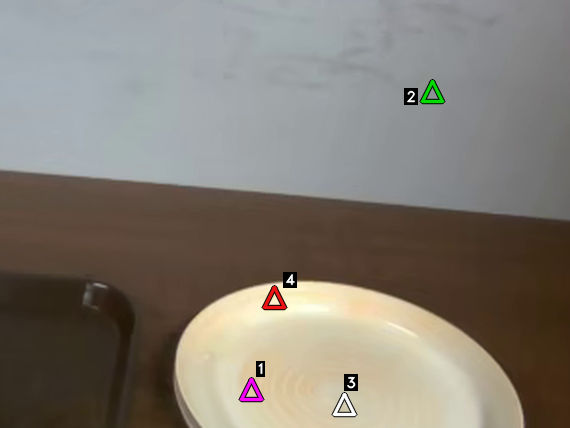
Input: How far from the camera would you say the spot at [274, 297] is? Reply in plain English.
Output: Estimated at 40.2 centimeters.
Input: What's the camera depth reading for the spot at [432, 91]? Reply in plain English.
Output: About 59.9 centimeters.
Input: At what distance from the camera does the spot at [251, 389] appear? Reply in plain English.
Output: Estimated at 34.3 centimeters.
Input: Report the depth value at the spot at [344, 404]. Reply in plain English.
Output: Roughly 34.9 centimeters.
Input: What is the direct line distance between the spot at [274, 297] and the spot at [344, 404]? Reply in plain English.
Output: Estimated: 8.5 centimeters.
